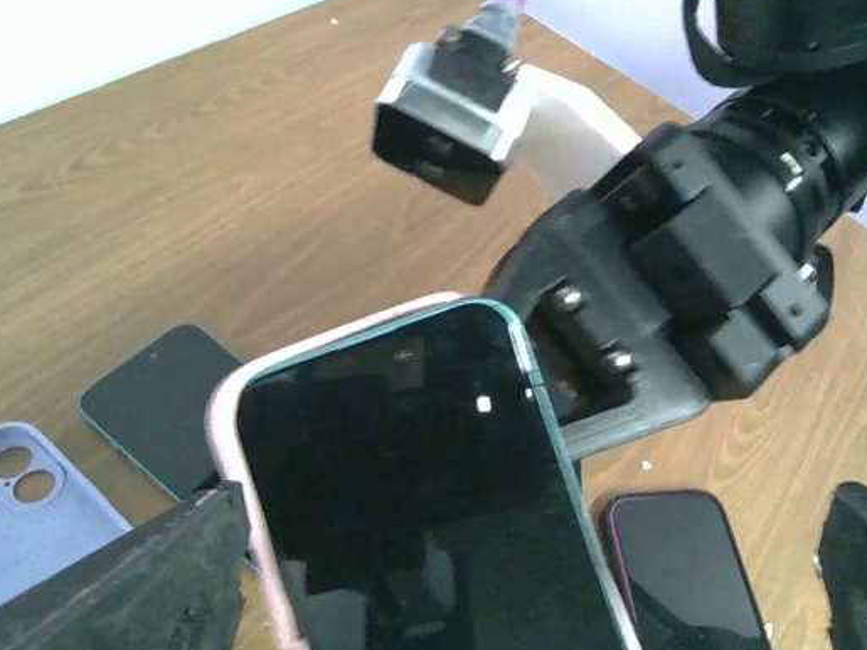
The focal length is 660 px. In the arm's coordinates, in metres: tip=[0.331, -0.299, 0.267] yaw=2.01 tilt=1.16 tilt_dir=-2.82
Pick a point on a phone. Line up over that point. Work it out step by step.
Phone: pixel (428, 553)
Spot straight below the gripper: (450, 645)
Error right in the picture ≈ -0.008 m
Error up in the picture ≈ 0.017 m
Picture right, in the arm's axes = (cos(yaw), sin(yaw)) = (cos(2.01), sin(2.01)) = (-0.425, 0.905)
Picture up, in the arm's axes = (-sin(yaw), cos(yaw)) = (-0.905, -0.425)
Move = error right * picture right + error up * picture up = -0.008 * (-0.425, 0.905) + 0.017 * (-0.905, -0.425) = (-0.012, -0.014) m
New position = tip + move = (0.331, -0.299) + (-0.012, -0.014) = (0.319, -0.313) m
Distance to move = sqrt((-0.012)^2 + (-0.014)^2) = 0.018 m
Already lined up (within 0.02 m)? 0.018 < 0.02, so yes
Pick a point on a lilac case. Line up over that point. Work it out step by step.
Lilac case: pixel (39, 538)
Spot straight below the gripper: (450, 645)
Error right in the picture ≈ -0.164 m
Error up in the picture ≈ 0.070 m
Picture right, in the arm's axes = (cos(yaw), sin(yaw)) = (cos(2.01), sin(2.01)) = (-0.425, 0.905)
Picture up, in the arm's axes = (-sin(yaw), cos(yaw)) = (-0.905, -0.425)
Move = error right * picture right + error up * picture up = -0.164 * (-0.425, 0.905) + 0.070 * (-0.905, -0.425) = (0.006, -0.178) m
New position = tip + move = (0.331, -0.299) + (0.006, -0.178) = (0.337, -0.477) m
Distance to move = sqrt(0.006^2 + (-0.178)^2) = 0.178 m
Already lined up (within 0.02 m)? 0.178 >= 0.02, so no
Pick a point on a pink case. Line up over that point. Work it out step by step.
Pink case: pixel (221, 431)
Spot straight below the gripper: (450, 645)
Error right in the picture ≈ -0.056 m
Error up in the picture ≈ 0.033 m
Picture right, in the arm's axes = (cos(yaw), sin(yaw)) = (cos(2.01), sin(2.01)) = (-0.425, 0.905)
Picture up, in the arm's axes = (-sin(yaw), cos(yaw)) = (-0.905, -0.425)
Move = error right * picture right + error up * picture up = -0.056 * (-0.425, 0.905) + 0.033 * (-0.905, -0.425) = (-0.006, -0.065) m
New position = tip + move = (0.331, -0.299) + (-0.006, -0.065) = (0.325, -0.364) m
Distance to move = sqrt((-0.006)^2 + (-0.065)^2) = 0.065 m
Already lined up (within 0.02 m)? 0.065 >= 0.02, so no
